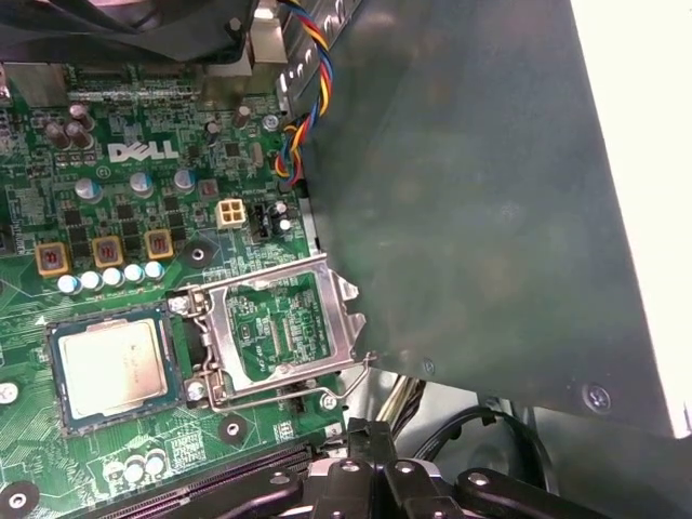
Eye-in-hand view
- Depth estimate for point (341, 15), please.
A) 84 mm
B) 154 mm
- B)
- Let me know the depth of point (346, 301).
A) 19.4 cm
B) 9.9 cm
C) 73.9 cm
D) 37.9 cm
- A)
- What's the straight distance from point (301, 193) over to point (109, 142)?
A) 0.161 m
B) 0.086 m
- B)
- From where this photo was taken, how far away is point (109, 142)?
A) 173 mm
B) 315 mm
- A)
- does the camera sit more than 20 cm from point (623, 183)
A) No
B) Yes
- A)
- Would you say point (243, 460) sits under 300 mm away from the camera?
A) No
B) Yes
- B)
